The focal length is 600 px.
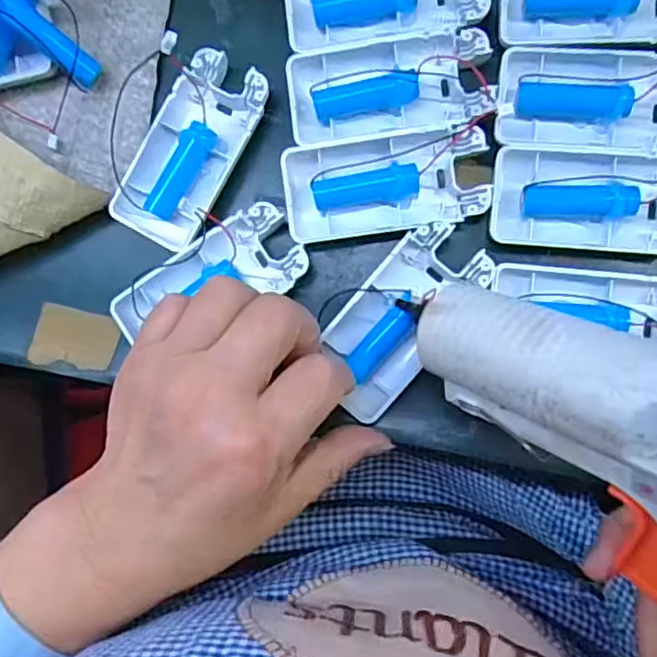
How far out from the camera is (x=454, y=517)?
0.314 metres

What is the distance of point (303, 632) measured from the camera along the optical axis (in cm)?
21.1

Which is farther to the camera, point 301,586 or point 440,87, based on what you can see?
point 440,87

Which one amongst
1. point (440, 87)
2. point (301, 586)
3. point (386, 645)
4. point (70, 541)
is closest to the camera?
point (386, 645)

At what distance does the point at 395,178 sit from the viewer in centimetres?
28.0

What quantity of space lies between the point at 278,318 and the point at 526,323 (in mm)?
90

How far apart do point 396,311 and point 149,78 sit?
0.174 meters

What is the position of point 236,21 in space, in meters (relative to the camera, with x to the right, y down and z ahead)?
(-0.047, -0.155, 0.304)

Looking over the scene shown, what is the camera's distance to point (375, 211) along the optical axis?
0.946ft

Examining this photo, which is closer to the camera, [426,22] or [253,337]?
[253,337]

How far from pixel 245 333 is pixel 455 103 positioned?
15.7 centimetres

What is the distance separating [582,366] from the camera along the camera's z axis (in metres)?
0.192

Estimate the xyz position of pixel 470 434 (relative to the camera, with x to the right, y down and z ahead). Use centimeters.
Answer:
(6.8, 5.1, 28.9)

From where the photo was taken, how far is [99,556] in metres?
0.228

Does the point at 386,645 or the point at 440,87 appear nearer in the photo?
the point at 386,645

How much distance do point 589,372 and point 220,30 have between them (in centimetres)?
24.3

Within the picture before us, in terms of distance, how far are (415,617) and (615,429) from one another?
0.111 meters

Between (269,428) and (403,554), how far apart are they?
0.363ft

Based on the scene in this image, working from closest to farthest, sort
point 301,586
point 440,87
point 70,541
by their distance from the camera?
1. point 70,541
2. point 301,586
3. point 440,87

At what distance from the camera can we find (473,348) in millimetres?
222

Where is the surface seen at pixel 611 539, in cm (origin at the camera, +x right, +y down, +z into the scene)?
(11.0, 8.2, 23.4)

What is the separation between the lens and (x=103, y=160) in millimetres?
313

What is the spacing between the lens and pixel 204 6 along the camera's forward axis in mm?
307
